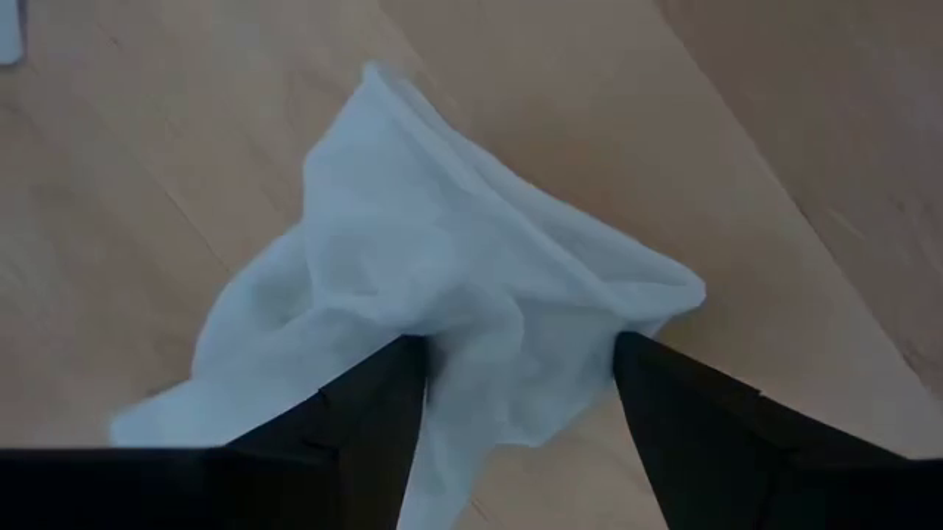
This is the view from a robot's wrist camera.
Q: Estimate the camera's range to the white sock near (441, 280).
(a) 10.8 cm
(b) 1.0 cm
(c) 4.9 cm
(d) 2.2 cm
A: (a)
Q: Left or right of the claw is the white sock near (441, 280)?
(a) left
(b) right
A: (a)
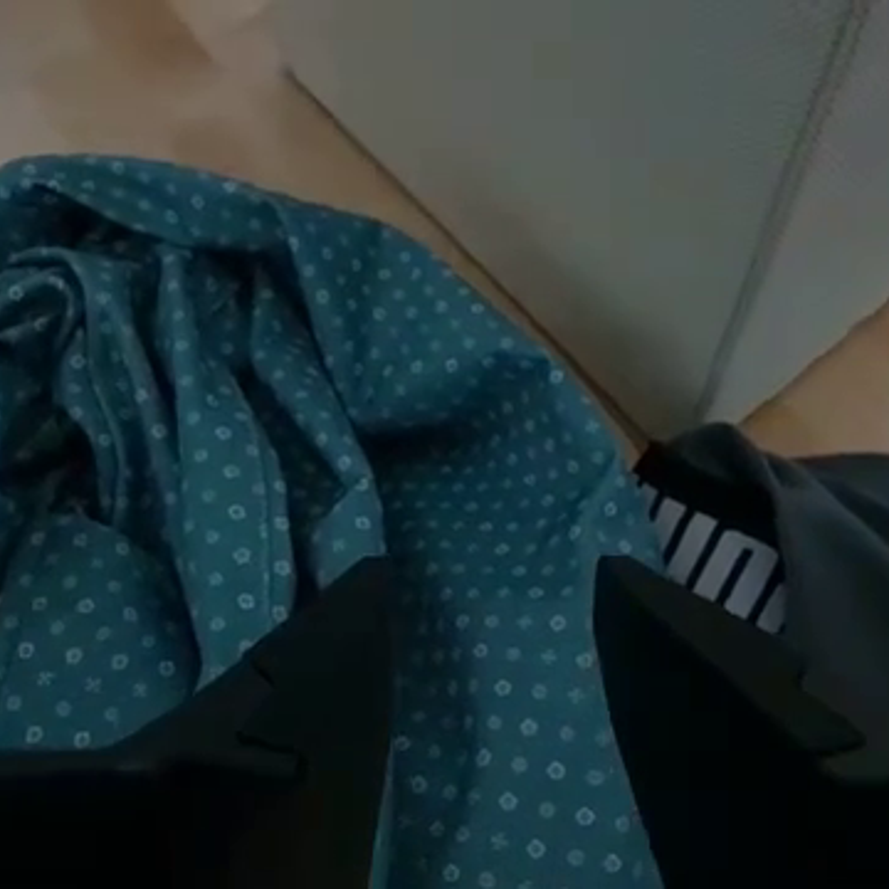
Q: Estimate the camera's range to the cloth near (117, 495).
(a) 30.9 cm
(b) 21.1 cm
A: (b)
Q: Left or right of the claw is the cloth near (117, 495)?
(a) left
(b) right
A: (a)
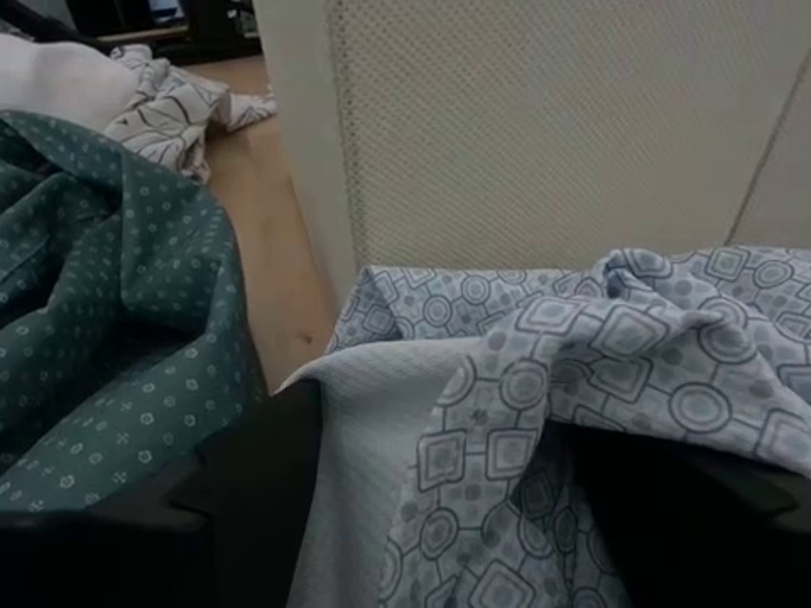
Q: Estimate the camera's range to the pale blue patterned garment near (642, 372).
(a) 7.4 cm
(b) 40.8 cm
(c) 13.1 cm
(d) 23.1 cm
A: (a)
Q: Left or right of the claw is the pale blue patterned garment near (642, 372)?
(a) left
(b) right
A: (b)
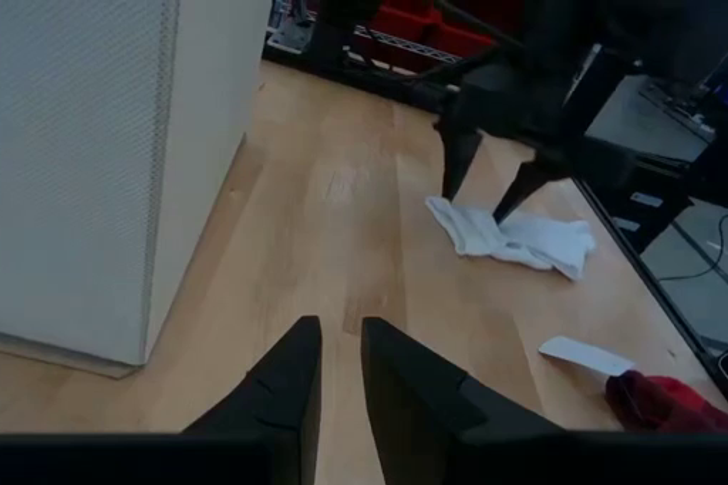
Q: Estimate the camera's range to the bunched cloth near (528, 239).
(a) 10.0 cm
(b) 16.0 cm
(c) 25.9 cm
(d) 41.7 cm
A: (d)
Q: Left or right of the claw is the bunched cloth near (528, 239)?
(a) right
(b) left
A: (a)
